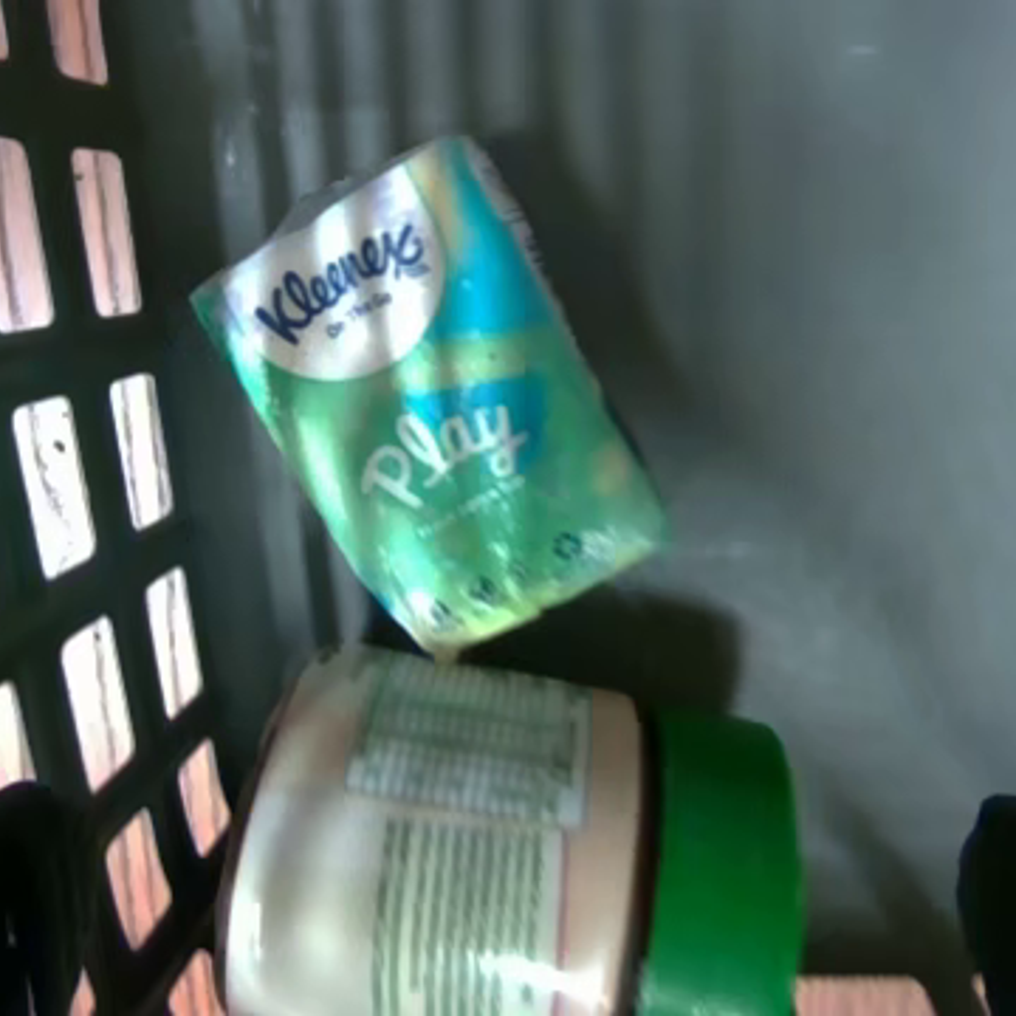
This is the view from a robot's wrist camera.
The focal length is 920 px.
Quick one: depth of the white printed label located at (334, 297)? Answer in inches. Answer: ~5.7 in.
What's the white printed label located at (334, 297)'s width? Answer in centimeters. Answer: ~3.4 cm.
